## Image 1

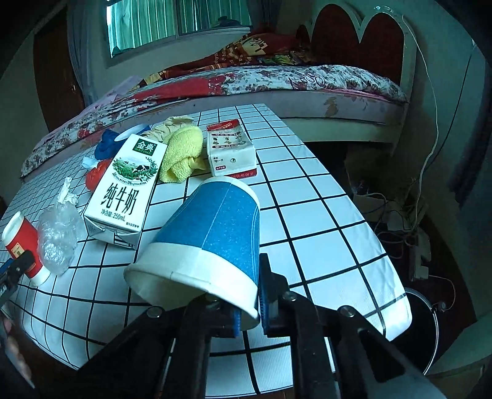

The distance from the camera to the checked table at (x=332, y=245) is 137 mm.
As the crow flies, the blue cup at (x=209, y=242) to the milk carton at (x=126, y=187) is 112 mm.
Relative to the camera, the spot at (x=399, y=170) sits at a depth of 715 mm.
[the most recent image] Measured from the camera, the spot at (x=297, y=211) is 166 mm away.
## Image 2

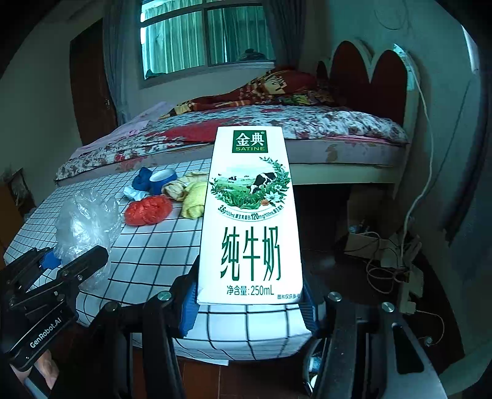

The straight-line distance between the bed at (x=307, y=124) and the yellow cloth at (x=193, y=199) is 527 mm.
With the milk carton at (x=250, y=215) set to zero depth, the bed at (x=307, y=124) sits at 524 mm.
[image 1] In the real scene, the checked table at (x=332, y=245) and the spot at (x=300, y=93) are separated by 535 mm, point to point.
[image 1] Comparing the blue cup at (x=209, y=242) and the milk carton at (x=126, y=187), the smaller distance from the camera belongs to the blue cup.
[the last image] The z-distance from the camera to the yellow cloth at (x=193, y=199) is 335 mm.
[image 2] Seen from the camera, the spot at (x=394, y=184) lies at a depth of 752 mm.
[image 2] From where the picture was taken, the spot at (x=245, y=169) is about 115 mm away.
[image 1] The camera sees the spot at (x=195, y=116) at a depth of 412 mm.
